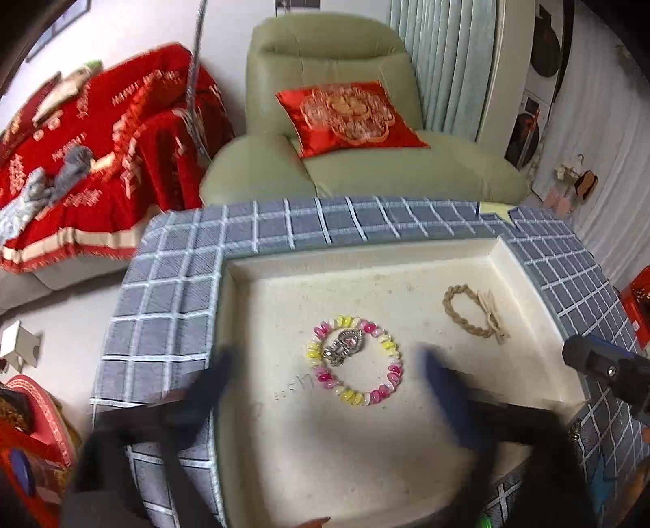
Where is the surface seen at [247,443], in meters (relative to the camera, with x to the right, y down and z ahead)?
(-0.052, 0.108, 0.131)

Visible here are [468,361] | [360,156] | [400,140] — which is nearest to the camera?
[468,361]

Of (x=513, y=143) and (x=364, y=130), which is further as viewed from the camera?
(x=513, y=143)

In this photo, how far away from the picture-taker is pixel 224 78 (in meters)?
0.951

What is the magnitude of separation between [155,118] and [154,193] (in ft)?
0.751

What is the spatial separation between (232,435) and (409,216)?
0.298 metres

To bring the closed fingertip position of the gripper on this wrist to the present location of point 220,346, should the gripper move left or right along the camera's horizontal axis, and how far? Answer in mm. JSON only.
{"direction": "left", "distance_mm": 73}

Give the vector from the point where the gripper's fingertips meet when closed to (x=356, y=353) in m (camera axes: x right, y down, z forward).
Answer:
(0.021, 0.021, 0.047)

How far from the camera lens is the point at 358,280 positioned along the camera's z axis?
8.81 inches

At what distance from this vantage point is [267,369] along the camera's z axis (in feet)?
0.548

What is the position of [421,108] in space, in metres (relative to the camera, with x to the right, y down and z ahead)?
(0.448, -0.817, 0.944)

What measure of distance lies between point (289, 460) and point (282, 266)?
15.3 centimetres

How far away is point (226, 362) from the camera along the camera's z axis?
4.04 inches

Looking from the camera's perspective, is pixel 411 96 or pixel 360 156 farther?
pixel 411 96

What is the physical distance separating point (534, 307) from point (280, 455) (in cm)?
26.1

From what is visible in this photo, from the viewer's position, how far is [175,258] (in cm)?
23.6

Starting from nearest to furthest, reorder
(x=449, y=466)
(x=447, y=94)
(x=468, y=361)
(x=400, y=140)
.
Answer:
1. (x=449, y=466)
2. (x=468, y=361)
3. (x=400, y=140)
4. (x=447, y=94)

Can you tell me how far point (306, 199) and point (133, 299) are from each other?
238 millimetres

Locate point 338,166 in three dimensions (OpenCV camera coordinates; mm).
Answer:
(26, -284, 594)

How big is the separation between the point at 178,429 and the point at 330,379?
0.114 m

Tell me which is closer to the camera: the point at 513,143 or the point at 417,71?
the point at 417,71

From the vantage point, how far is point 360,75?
30.88 inches

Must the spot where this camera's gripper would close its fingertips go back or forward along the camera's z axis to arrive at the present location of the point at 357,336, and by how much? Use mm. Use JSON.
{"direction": "forward", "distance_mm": 52}

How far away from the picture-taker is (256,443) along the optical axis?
133mm

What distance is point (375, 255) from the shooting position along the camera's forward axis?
0.223 metres

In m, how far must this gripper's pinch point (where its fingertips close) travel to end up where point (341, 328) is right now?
0.060

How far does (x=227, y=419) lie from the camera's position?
5.13 inches
